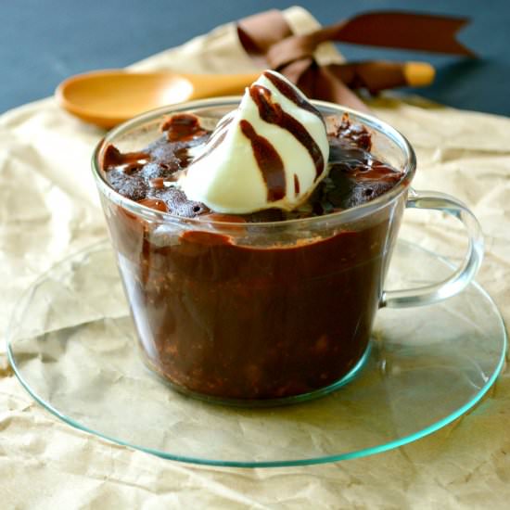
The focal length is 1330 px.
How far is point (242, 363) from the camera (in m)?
0.37
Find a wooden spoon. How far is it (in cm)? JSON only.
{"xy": [163, 90], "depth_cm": 54.0}
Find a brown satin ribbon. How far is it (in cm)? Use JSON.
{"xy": [356, 30], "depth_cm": 58.4}
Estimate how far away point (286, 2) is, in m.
0.65
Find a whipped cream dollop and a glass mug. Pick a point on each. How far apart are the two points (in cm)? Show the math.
Whipped cream dollop: pixel (261, 152), depth ≈ 35.6 cm
Glass mug: pixel (265, 279), depth ≈ 35.1 cm
Gap across the image ≈ 3.4 cm
Depth gap = 35.6 - 35.1 = 0.5 cm
Distance = √(gap across the image² + depth gap²) = √(3.4² + 0.5²) = 3.4 cm
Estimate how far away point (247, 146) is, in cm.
35.5
